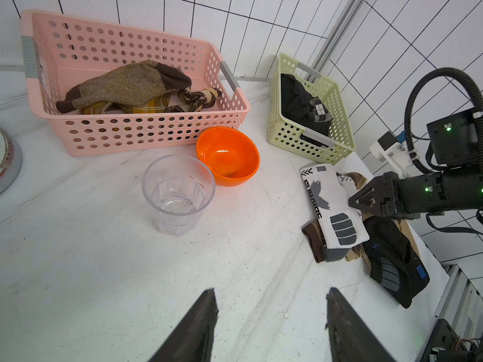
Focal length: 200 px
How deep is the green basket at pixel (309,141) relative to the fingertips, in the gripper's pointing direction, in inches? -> 15.7 inches in the pointing direction.
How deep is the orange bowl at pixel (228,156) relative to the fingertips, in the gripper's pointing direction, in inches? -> 12.2 inches in the pointing direction.
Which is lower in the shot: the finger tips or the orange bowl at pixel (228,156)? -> The finger tips are lower in the shot.
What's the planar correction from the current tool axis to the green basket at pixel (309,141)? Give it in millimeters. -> The gripper should go 106 millimeters right and 48 millimeters down.
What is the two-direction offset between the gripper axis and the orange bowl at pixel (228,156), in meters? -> To center the orange bowl at pixel (228,156) on the tool axis, the gripper moves 0.069 meters left and 0.049 meters down.
